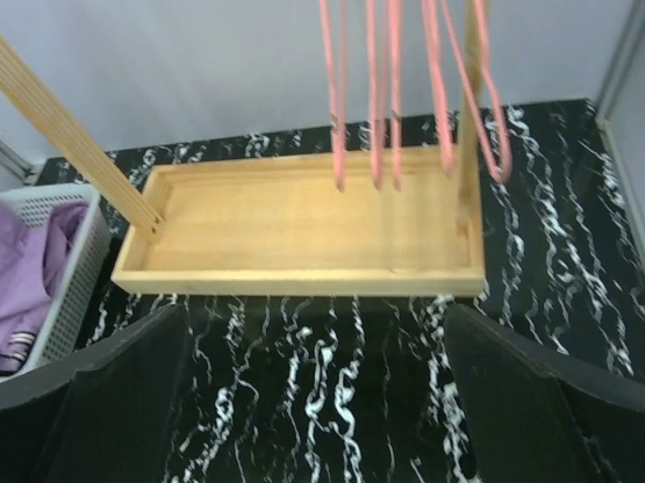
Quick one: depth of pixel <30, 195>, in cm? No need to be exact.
81 centimeters.

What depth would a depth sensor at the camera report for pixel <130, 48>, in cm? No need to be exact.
75 centimeters.

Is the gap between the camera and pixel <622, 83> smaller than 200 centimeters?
Yes.

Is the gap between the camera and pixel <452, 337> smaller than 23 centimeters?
Yes.

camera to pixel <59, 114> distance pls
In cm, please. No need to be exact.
59 centimeters.

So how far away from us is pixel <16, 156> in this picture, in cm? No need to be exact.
101 centimeters.

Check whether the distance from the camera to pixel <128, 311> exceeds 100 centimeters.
No.

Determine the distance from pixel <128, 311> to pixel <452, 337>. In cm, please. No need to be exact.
71 centimeters.

